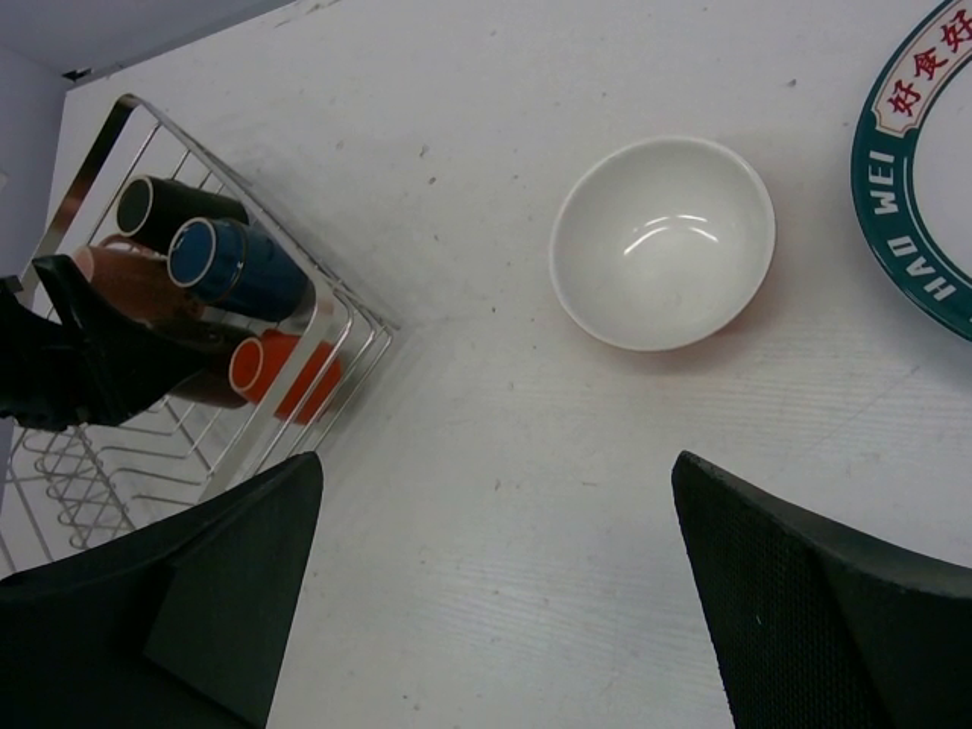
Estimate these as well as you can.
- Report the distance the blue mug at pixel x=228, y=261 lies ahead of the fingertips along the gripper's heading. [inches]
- 9.2 in
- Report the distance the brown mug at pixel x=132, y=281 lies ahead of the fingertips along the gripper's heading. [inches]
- 10.5 in
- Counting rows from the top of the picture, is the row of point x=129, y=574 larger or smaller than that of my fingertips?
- larger
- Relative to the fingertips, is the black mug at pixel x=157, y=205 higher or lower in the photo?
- higher
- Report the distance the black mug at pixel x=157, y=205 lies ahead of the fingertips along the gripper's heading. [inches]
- 11.5 in
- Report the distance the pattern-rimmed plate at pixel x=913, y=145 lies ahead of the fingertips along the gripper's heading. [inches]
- 7.0 in
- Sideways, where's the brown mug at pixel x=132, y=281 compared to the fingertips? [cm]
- 28.3 cm left
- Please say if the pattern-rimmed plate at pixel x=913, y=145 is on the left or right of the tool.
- right
